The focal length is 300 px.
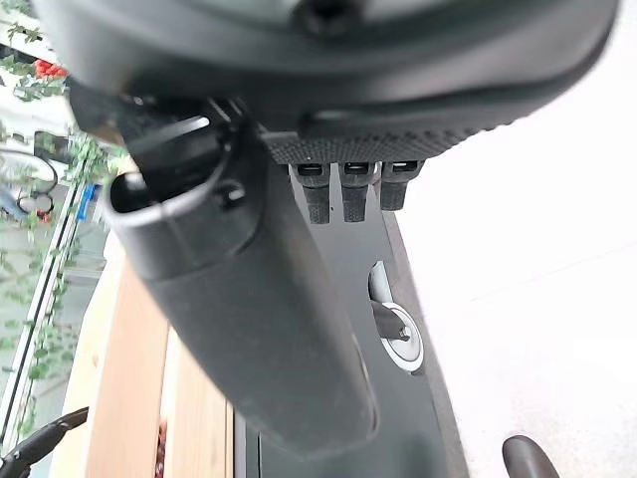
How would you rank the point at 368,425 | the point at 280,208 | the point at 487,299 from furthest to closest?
the point at 487,299, the point at 368,425, the point at 280,208

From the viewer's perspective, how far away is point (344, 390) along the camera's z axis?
77mm

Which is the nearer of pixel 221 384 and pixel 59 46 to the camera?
pixel 59 46

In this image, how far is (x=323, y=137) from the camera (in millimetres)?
62

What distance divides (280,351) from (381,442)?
18.72 inches

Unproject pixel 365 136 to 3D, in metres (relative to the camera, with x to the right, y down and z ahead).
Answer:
(0.010, -0.024, 0.066)

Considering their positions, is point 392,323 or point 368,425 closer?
point 368,425

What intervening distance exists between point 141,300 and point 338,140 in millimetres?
369

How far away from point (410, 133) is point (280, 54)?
0.107 ft

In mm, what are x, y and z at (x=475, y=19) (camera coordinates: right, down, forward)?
(21, -30, 39)

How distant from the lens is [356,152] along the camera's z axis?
0.277 ft

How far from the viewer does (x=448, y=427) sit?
54.0 centimetres

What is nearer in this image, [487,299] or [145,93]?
[145,93]

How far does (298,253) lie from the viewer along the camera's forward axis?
65mm

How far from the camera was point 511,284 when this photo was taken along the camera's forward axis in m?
0.518

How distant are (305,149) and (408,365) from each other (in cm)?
56.3

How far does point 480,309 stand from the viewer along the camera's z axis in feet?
1.795

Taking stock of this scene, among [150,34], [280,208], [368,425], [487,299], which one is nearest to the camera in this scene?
[150,34]

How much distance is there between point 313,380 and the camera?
0.234ft

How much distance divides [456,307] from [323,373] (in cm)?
58.2

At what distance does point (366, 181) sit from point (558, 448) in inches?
21.36

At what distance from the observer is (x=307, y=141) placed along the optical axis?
0.068 metres

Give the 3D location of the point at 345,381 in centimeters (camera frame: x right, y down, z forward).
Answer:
(0.7, 3.5, 7.7)
